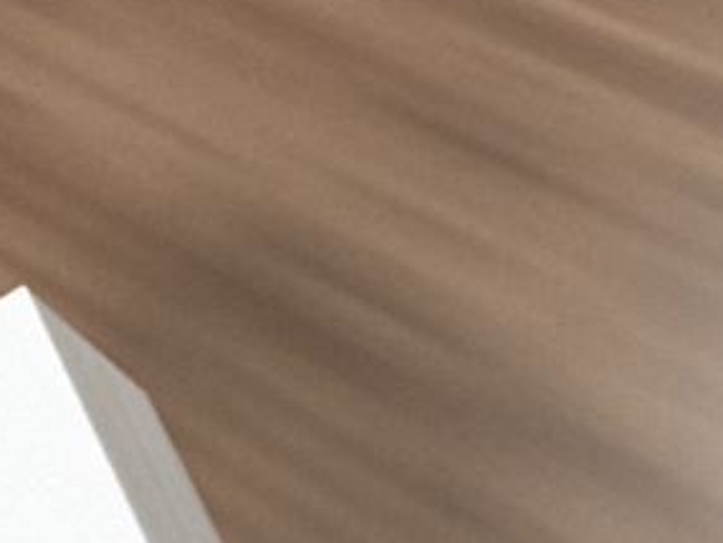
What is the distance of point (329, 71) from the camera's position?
0.432ft

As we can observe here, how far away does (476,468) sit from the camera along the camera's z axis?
0.354ft

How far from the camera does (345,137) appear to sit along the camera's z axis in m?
0.128

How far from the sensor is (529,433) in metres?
0.108

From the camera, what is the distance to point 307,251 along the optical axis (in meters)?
0.123

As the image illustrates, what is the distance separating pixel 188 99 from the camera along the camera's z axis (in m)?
0.135

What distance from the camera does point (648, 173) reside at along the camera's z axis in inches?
4.58

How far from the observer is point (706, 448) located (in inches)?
4.06
